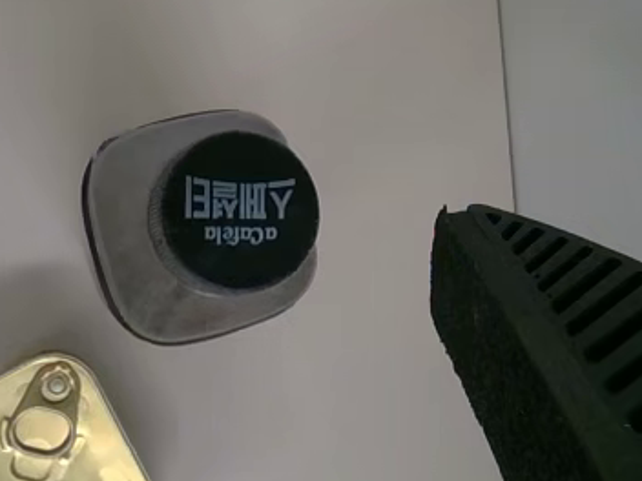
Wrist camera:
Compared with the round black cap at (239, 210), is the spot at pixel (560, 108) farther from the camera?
yes

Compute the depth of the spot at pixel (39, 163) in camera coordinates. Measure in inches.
around 12.0in

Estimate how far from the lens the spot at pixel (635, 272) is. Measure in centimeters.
around 9.4cm

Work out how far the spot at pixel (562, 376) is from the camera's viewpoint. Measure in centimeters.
around 8.0cm

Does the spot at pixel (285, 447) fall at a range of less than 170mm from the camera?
no

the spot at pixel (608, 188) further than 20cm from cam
yes

